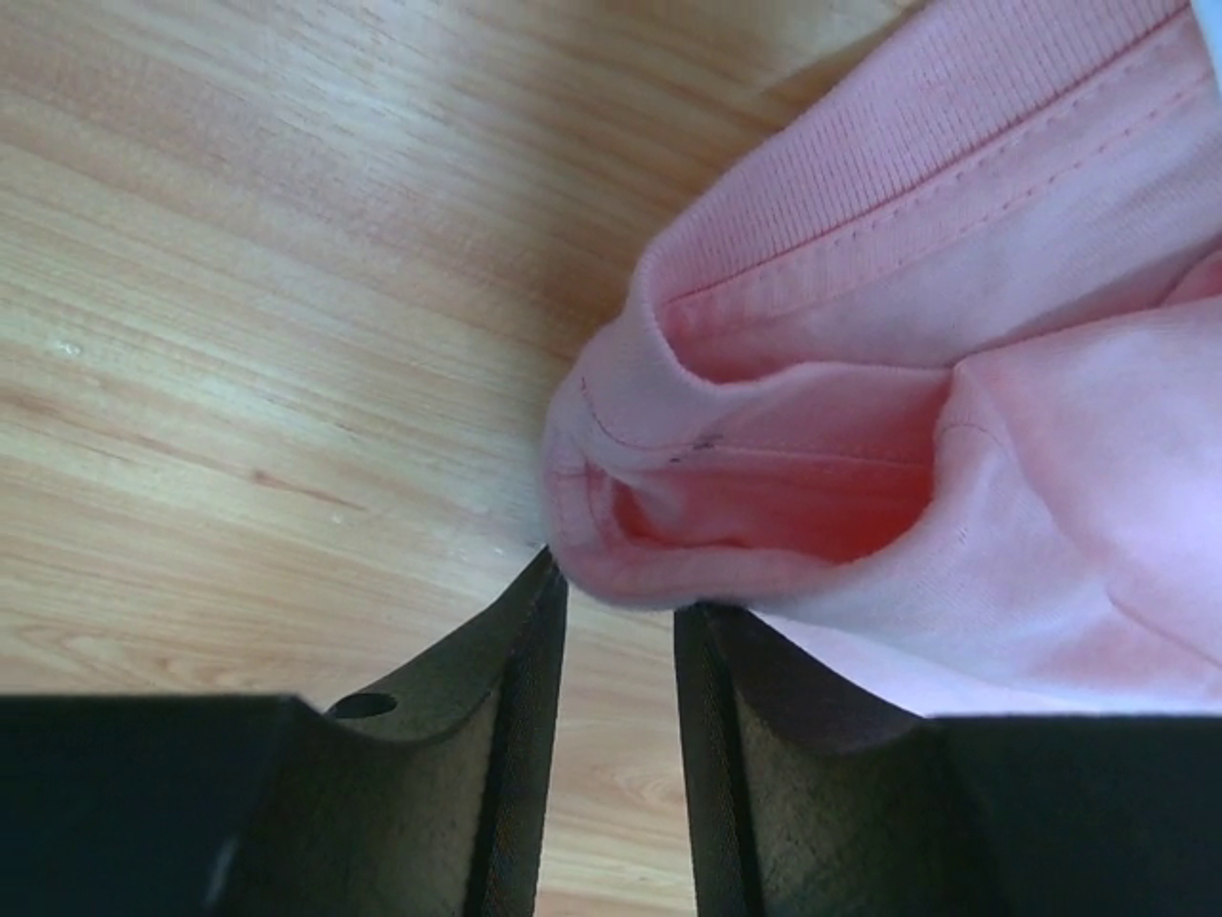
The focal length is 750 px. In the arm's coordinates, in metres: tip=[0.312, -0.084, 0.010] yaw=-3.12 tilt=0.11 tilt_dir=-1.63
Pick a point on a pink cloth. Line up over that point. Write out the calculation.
Pink cloth: at (898, 402)
Going straight down, the gripper lands at: (618, 557)
Gap right in the picture ≈ 0.046 m
Gap up in the picture ≈ 0.042 m
Picture right, in the arm's axes = (cos(yaw), sin(yaw)) = (cos(-3.12), sin(-3.12)) = (-1.000, -0.022)
Picture up, in the arm's axes = (-sin(yaw), cos(yaw)) = (0.022, -1.000)
Move = gap right × picture right + gap up × picture up = 0.046 × (-1.000, -0.022) + 0.042 × (0.022, -1.000) = (-0.045, -0.043) m
Target = tip + move = (0.312, -0.084) + (-0.045, -0.043) = (0.267, -0.127) m
Distance to move = √((-0.045)² + (-0.043)²) = 0.062 m
Lined up to begin with (within 0.02 m)? 0.062 ≥ 0.02, so no
